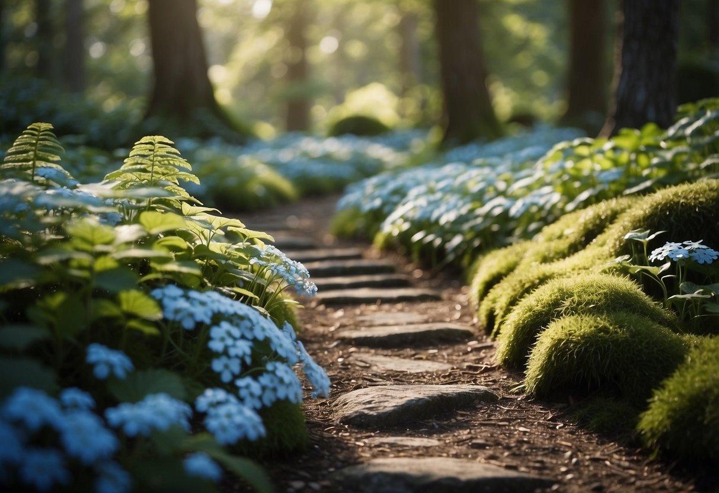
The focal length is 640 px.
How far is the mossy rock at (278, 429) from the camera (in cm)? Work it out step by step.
Edge pixels: (231, 446), (306, 445)
Real size ≈ 26.6 cm
Size in the image = √((306 - 231)² + (446 - 445)²) = 75 px
Depth = focal length × real size / size in the image = 640 × 26.6 / 75 = 227.0 cm
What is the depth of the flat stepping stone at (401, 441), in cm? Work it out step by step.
Edge pixels: (363, 440), (439, 442)
Real size ≈ 29.1 cm
Size in the image = √((439 - 363)² + (442 - 440)²) = 76 px
Depth = focal length × real size / size in the image = 640 × 29.1 / 76 = 245.1 cm
